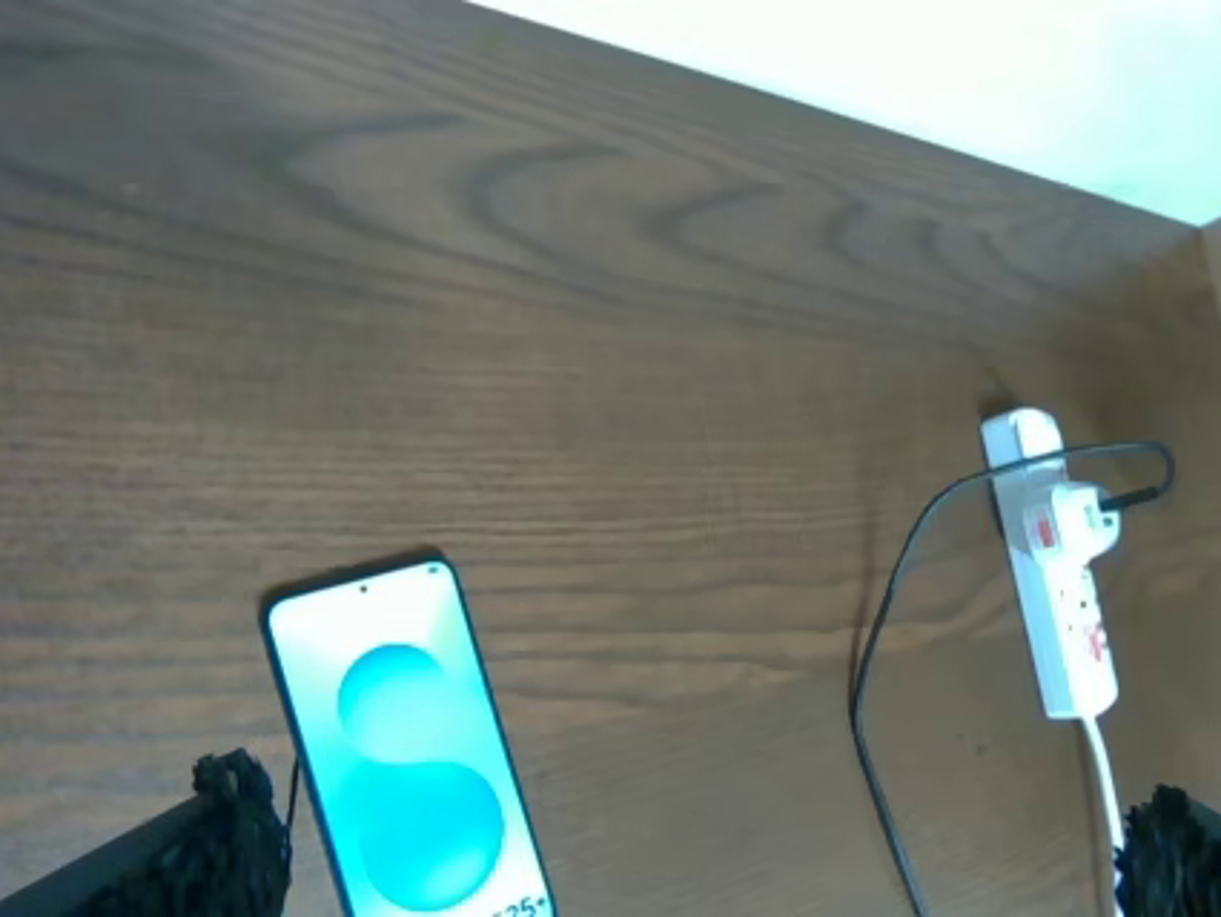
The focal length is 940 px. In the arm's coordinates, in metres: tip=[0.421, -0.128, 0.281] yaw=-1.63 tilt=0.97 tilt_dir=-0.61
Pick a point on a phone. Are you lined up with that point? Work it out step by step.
Phone: at (368, 629)
Going straight down, the gripper lands at: (189, 824)
Offset right in the image ≈ 0.048 m
Offset up in the image ≈ 0.071 m
Image right, in the arm's axes = (cos(yaw), sin(yaw)) = (cos(-1.63), sin(-1.63)) = (-0.059, -0.998)
Image up, in the arm's axes = (-sin(yaw), cos(yaw)) = (0.998, -0.059)
Move = offset right · image right + offset up · image up = 0.048 · (-0.059, -0.998) + 0.071 · (0.998, -0.059) = (0.068, -0.052) m
Goal = tip + move = (0.421, -0.128) + (0.068, -0.052) = (0.489, -0.180) m
Length of the move = √(0.068² + (-0.052)²) = 0.086 m
Lined up (within 0.02 m)? 0.086 ≥ 0.02, so no
